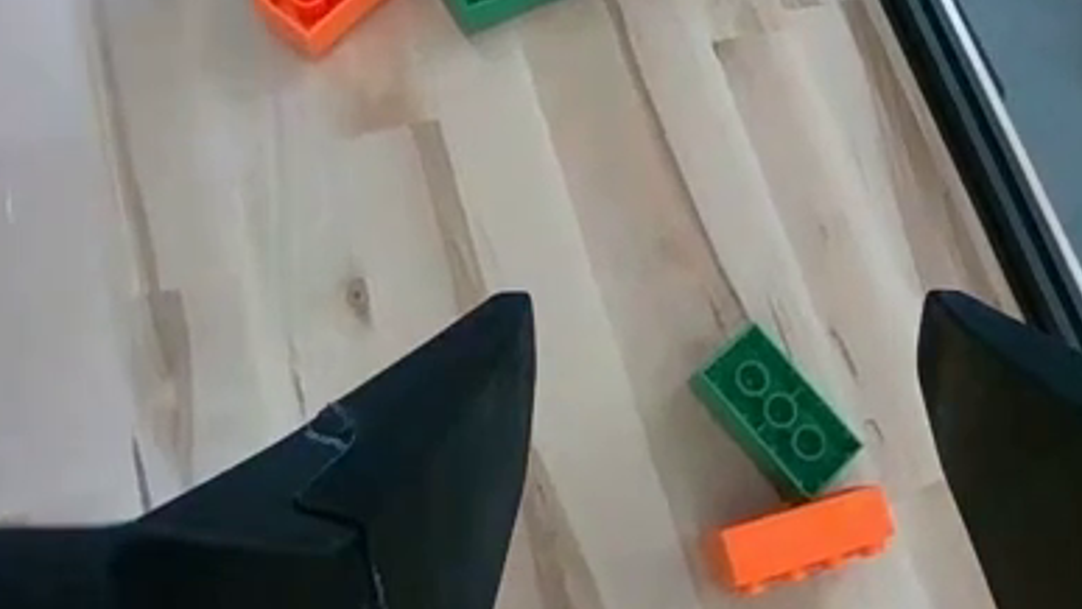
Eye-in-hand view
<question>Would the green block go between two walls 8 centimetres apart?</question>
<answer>yes</answer>
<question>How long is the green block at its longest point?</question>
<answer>6.5 centimetres</answer>
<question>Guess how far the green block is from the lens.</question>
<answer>35.6 centimetres</answer>
